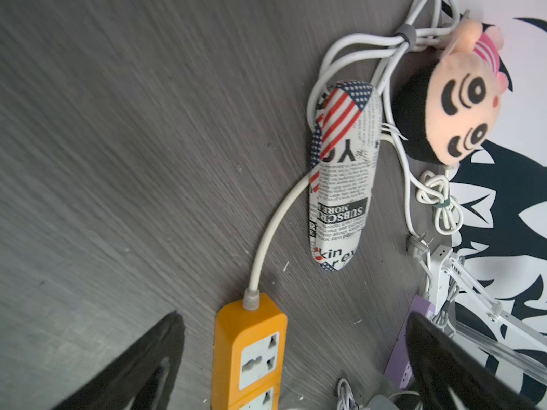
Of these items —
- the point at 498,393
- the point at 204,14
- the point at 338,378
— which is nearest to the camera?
the point at 498,393

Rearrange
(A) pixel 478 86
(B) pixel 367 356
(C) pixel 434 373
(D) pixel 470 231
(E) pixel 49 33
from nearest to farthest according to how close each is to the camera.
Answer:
(C) pixel 434 373 → (E) pixel 49 33 → (A) pixel 478 86 → (B) pixel 367 356 → (D) pixel 470 231

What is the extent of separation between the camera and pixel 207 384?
0.651 feet

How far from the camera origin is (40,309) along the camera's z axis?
0.12 metres

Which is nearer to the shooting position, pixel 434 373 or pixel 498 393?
pixel 498 393

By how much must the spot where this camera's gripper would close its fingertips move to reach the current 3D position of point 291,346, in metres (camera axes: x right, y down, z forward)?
(0.013, 0.093, 0.151)

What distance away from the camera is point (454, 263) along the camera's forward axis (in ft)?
1.51

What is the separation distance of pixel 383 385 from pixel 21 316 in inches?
21.08

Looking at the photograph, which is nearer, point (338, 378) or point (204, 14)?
point (204, 14)

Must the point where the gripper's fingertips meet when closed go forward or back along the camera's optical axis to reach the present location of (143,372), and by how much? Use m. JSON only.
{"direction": "back", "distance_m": 0.019}

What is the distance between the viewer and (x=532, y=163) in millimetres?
363

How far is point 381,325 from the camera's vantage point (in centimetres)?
37.7

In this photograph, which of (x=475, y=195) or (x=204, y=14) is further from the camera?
(x=475, y=195)

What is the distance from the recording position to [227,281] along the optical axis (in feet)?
0.61

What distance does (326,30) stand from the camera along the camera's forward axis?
7.09 inches

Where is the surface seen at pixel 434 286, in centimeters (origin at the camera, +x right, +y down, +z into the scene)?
(33.7, 15.9, 46.2)

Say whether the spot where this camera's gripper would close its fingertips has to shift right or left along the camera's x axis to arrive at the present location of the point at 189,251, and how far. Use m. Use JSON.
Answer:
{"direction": "left", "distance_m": 0.063}

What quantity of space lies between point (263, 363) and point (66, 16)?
0.742 ft

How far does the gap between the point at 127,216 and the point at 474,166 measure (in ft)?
1.88

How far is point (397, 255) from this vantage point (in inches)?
14.15

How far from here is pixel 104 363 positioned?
0.14 metres

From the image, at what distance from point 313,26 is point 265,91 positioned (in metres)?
0.07

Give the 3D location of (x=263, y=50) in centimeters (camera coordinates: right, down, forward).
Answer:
(-0.6, -10.0, 15.6)

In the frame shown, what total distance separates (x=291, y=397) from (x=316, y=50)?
332 mm

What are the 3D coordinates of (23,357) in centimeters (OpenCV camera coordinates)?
(-12.1, 6.9, 12.3)

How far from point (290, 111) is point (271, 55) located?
39 mm

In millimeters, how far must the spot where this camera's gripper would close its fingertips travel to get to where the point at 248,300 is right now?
95
